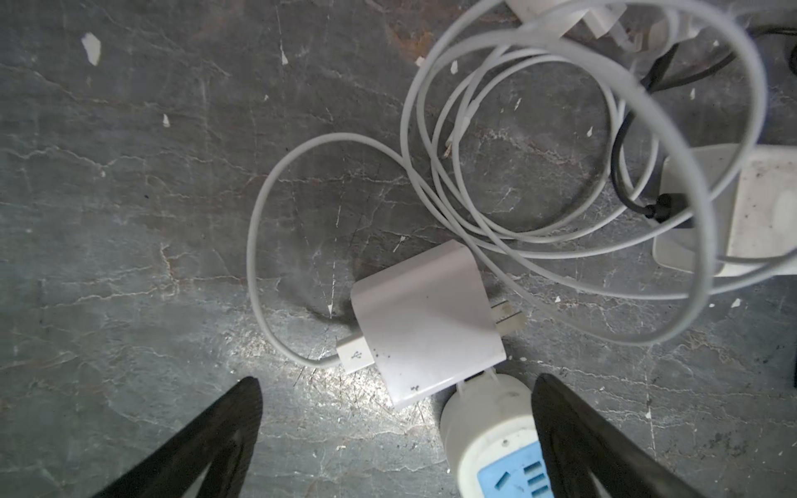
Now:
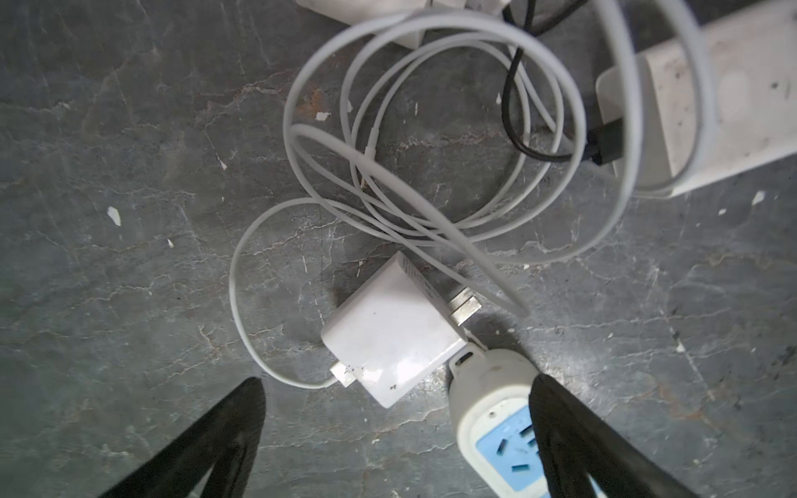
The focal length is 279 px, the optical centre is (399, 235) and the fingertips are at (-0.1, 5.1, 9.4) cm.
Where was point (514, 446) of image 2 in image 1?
[514, 482]
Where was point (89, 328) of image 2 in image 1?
out of view
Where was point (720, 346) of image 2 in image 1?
[675, 421]
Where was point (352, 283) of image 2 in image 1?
[385, 258]
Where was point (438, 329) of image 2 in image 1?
[486, 338]
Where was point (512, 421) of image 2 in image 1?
[521, 454]
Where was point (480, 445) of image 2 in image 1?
[482, 474]
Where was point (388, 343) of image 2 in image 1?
[427, 337]
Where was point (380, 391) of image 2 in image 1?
[399, 389]
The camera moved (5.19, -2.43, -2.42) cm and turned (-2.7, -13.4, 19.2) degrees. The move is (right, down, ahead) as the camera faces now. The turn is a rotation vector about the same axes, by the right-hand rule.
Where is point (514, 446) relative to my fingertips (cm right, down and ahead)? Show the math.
Match in image 1: (514, 482)
Lens distortion: small
Corrected for the turn = (514, 482) rotated by (2.7, 13.4, -19.2) degrees = (681, 431)
Parallax in x = 681 − 514 = 167 px
Pixels from centre = 681 − 399 = 282 px
Depth = (focal length × move right − pixels from centre × move ahead) / parallax = (279 × 5.19 − 282 × (-2.42)) / 167 = (1448.01 − (-682.44)) / 167 = 2130.45 / 167 = 12.8 cm
Right of the camera ≈ 5.3 cm
Down from the camera ≈ 9.1 cm
Offset = (right, down, depth) − fingertips = (5.3, 9.1, 12.8) − (-0.1, 5.1, 9.4) = (5.4, 4.0, 3.4) cm
Is that point where the fingertips would close? no
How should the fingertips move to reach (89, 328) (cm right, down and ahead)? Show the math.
Match in image 1: out of view, so can't triangulate
Estimated depth ≈ 16.9 cm
Right of the camera ≈ -18.8 cm
Down from the camera ≈ 5.3 cm
Offset = (right, down, depth) − fingertips = (-18.8, 5.3, 16.9) − (-0.1, 5.1, 9.4) = (-18.7, 0.2, 7.5) cm
Is that point where the fingertips would close? no
